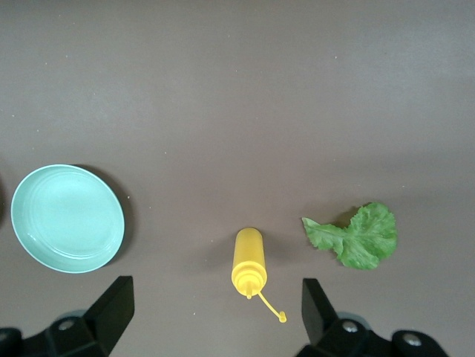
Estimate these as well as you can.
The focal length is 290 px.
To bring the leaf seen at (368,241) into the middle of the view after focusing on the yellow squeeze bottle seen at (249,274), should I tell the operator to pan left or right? right
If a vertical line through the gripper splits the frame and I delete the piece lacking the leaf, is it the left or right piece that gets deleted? left
